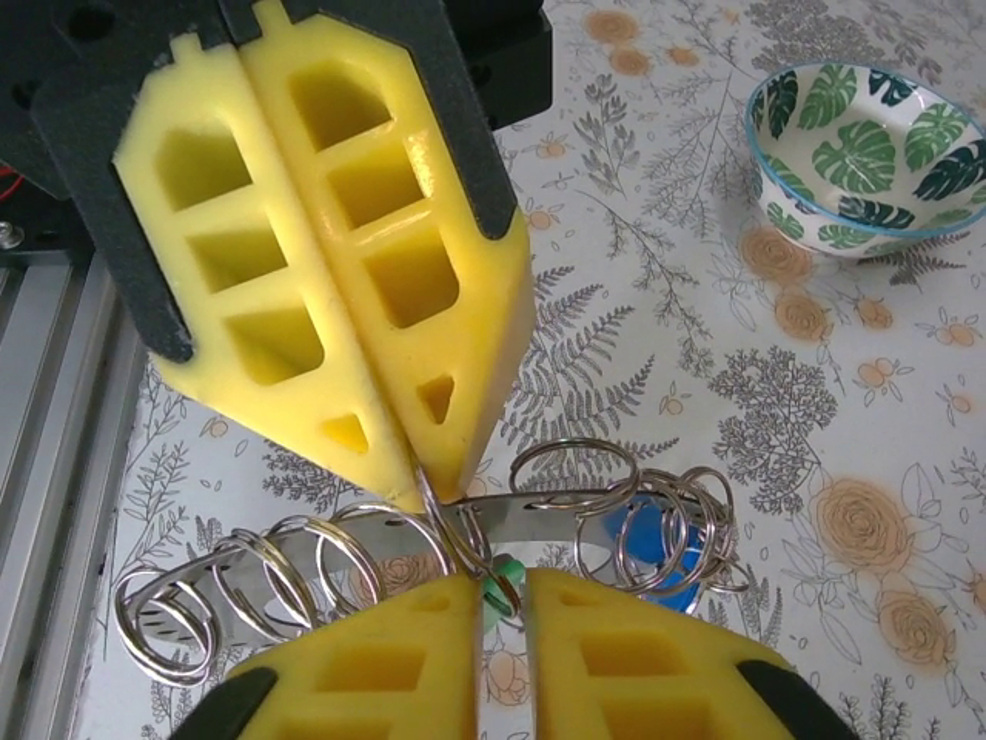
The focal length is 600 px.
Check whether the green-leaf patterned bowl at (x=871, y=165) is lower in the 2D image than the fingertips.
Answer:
No.
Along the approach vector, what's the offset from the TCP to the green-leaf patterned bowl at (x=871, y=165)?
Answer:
About 0.282 m along the axis.
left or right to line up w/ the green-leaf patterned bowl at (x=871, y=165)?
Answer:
right
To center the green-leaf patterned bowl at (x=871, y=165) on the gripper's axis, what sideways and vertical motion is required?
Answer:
You'd move 0.212 m to the right and 0.034 m up.
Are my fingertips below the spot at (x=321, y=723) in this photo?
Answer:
No.
